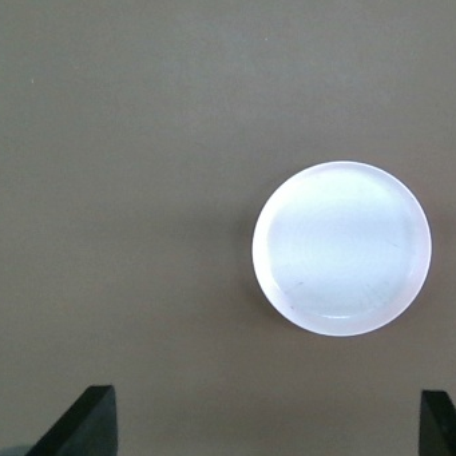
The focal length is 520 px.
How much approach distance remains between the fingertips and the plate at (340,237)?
38.3 cm

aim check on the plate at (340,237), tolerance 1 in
Nope

